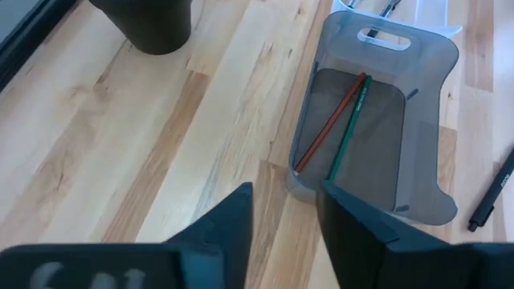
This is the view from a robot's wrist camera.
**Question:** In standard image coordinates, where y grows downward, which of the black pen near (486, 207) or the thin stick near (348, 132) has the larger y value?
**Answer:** The black pen

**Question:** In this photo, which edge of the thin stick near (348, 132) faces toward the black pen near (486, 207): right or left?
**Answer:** Right

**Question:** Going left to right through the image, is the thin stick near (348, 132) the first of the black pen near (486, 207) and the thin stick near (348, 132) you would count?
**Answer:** Yes

